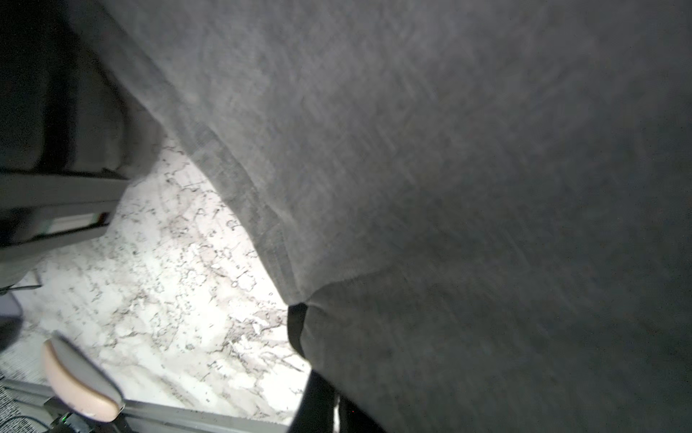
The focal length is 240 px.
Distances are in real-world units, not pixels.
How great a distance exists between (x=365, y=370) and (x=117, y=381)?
1.054 feet

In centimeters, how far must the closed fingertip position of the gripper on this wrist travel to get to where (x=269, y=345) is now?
8.3

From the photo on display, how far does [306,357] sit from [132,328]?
0.20 meters

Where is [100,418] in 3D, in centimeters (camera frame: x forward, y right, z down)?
(25.4, -25.2, 20.0)

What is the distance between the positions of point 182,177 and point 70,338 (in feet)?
0.90

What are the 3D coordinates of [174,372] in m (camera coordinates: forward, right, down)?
(0.208, -0.143, 0.127)

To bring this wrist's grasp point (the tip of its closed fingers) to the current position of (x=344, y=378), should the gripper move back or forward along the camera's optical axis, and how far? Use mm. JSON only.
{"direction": "back", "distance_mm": 21}

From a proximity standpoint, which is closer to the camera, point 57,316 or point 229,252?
point 229,252

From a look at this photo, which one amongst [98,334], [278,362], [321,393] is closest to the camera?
[321,393]

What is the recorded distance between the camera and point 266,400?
18.0cm

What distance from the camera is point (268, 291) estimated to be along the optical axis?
0.14 metres

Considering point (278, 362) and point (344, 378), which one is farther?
point (278, 362)

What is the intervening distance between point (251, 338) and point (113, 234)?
0.12 m

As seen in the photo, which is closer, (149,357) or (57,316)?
(149,357)

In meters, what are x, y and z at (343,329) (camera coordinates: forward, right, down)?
(0.100, 0.001, 0.044)

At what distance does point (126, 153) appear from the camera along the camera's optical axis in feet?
0.45

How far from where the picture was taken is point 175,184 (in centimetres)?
13.4

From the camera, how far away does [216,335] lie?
0.17m

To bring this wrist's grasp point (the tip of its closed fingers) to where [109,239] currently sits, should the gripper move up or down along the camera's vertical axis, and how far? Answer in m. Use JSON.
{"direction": "up", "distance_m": 0.034}

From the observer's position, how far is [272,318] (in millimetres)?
148

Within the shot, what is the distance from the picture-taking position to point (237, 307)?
0.15 m

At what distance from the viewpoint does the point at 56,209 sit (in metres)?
0.10

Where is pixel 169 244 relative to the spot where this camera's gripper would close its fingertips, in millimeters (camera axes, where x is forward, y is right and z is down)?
(59, -110, -33)

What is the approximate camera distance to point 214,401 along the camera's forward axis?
0.20 m

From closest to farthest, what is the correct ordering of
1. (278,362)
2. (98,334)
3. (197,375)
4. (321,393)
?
(321,393), (278,362), (197,375), (98,334)

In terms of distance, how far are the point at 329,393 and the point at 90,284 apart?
9.77 inches

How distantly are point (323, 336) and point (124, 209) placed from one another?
0.15m
